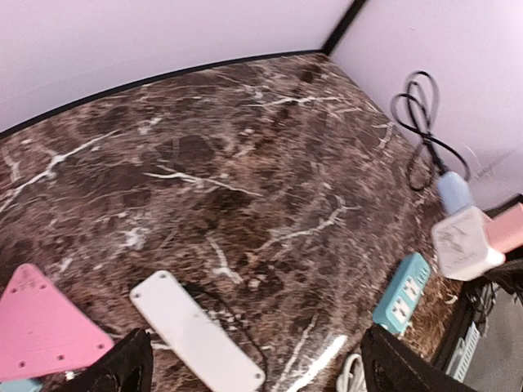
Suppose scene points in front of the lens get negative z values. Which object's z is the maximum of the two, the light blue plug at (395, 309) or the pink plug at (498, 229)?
The pink plug.

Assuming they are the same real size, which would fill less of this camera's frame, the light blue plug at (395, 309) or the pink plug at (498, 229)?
The light blue plug.

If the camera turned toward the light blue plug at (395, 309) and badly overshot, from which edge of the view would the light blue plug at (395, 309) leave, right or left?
Left.

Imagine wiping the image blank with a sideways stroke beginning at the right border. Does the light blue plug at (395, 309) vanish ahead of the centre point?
Yes.

